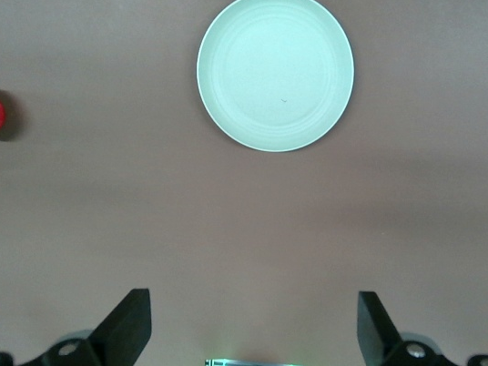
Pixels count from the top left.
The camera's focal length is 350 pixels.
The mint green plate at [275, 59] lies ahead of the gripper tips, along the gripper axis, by 38cm.
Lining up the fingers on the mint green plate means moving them 1cm right and 18cm up.
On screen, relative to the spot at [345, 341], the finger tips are higher.
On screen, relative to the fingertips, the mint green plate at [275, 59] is higher.
